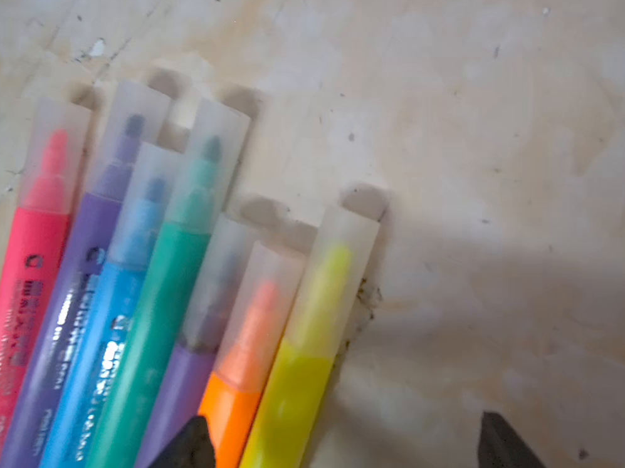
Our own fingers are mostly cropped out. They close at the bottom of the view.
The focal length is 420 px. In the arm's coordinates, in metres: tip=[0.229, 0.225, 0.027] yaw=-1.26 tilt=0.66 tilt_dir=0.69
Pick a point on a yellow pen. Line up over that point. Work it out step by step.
Yellow pen: at (293, 410)
Going straight down, the gripper lands at: (370, 415)
Offset right in the picture ~ -0.018 m
Offset up in the picture ~ 0.003 m
Picture right, in the arm's axes = (cos(yaw), sin(yaw)) = (cos(-1.26), sin(-1.26)) = (0.306, -0.952)
Picture up, in the arm's axes = (-sin(yaw), cos(yaw)) = (0.952, 0.306)
Move = offset right * picture right + offset up * picture up = -0.018 * (0.306, -0.952) + 0.003 * (0.952, 0.306) = (-0.003, 0.018) m
Goal = tip + move = (0.229, 0.225) + (-0.003, 0.018) = (0.226, 0.243) m
Distance to move = sqrt((-0.003)**2 + 0.018**2) = 0.018 m
Lined up already (within 0.02 m)? 0.018 < 0.02, so yes
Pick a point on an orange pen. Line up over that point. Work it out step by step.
Orange pen: at (231, 410)
Going straight down, the gripper lands at: (370, 415)
Offset right in the picture ~ -0.035 m
Offset up in the picture ~ 0.002 m
Picture right, in the arm's axes = (cos(yaw), sin(yaw)) = (cos(-1.26), sin(-1.26)) = (0.306, -0.952)
Picture up, in the arm's axes = (-sin(yaw), cos(yaw)) = (0.952, 0.306)
Move = offset right * picture right + offset up * picture up = -0.035 * (0.306, -0.952) + 0.002 * (0.952, 0.306) = (-0.009, 0.034) m
Goal = tip + move = (0.229, 0.225) + (-0.009, 0.034) = (0.220, 0.259) m
Distance to move = sqrt((-0.009)**2 + 0.034**2) = 0.035 m
Lined up already (within 0.02 m)? 0.035 >= 0.02, so no
